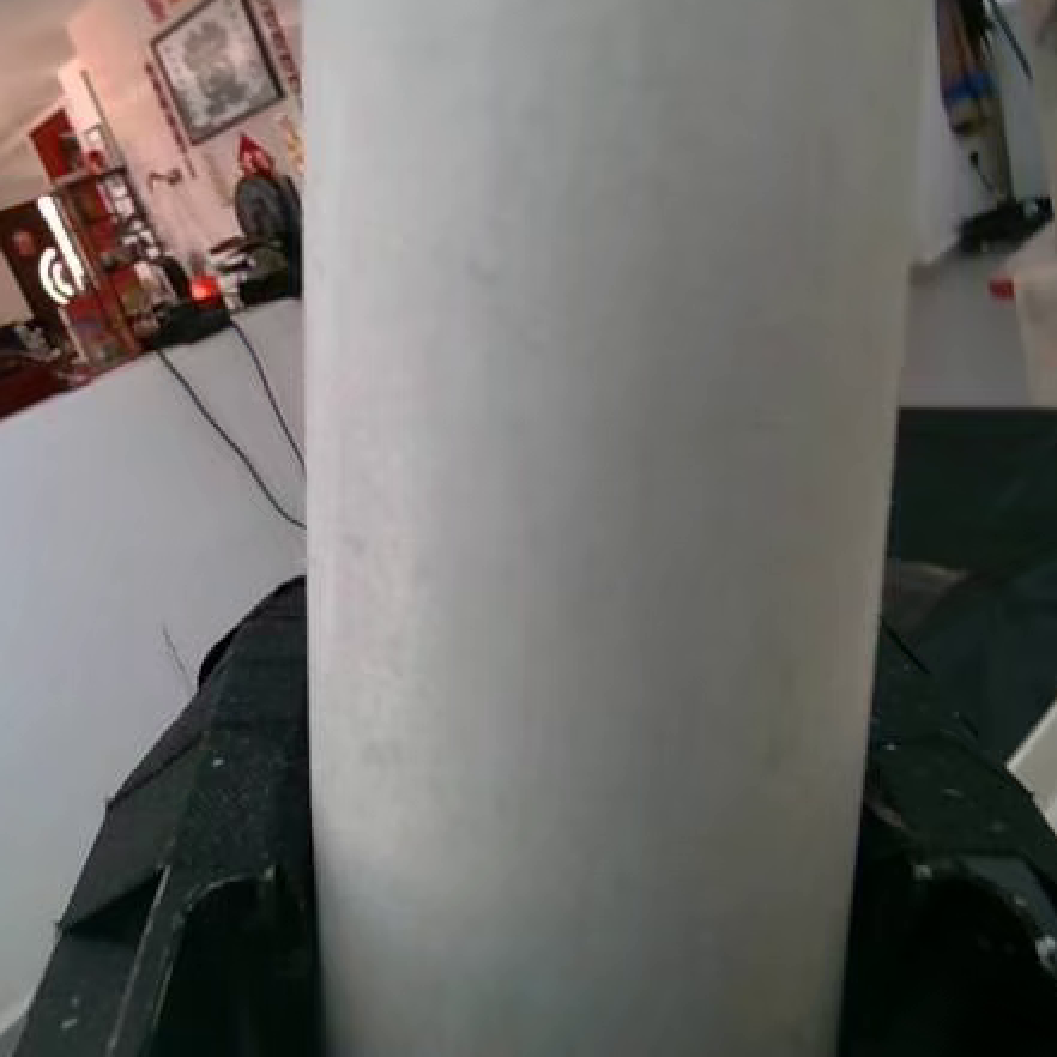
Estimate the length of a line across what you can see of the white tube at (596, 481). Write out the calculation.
Real span ≈ 3.5 cm
Edges: (312, 481), (888, 481)
Apparent span = 888 - 312 = 576 px
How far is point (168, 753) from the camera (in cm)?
7.0
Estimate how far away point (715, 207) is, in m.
0.053
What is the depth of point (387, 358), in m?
0.057
